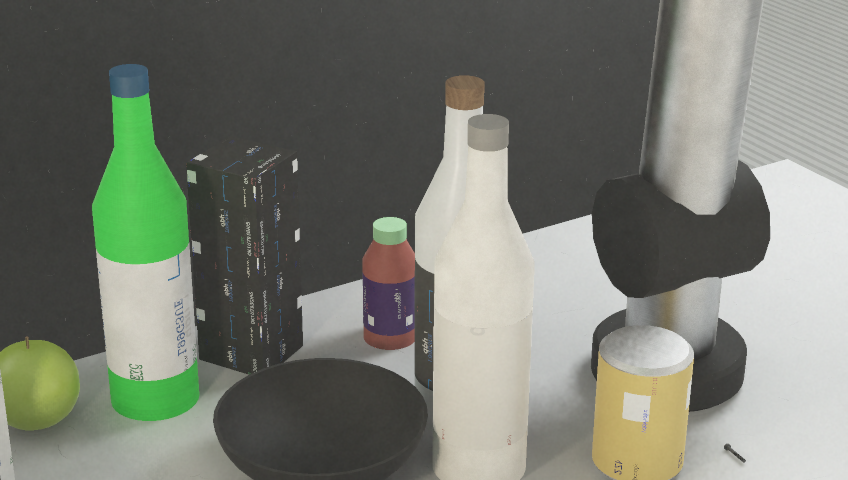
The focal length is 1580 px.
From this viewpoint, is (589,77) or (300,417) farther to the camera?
(589,77)

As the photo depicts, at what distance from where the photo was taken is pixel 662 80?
1.253 metres

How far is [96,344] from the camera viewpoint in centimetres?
173.1

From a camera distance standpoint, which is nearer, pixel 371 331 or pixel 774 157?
pixel 371 331

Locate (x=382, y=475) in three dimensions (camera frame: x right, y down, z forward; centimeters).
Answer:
(-3.2, 18.0, 120.8)

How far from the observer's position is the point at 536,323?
1487 millimetres

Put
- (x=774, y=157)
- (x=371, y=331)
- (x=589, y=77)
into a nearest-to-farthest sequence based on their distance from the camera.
(x=371, y=331) < (x=589, y=77) < (x=774, y=157)

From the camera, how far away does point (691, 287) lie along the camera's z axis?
1326 millimetres

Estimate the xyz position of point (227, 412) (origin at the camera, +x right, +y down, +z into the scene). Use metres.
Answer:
(-0.159, 0.140, 1.278)

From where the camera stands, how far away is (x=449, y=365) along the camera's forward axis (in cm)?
120.6

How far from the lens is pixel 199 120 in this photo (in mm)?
1689

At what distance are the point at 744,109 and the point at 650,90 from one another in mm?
77

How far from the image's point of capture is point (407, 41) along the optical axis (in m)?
1.794

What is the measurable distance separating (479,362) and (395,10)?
678mm

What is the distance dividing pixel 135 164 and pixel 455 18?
0.658 m

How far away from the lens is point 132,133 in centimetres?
124.0

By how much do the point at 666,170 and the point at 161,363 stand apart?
44.6cm

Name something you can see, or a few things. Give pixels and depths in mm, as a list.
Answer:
- bottle (144, 265): 1268 mm
- can (642, 403): 1217 mm
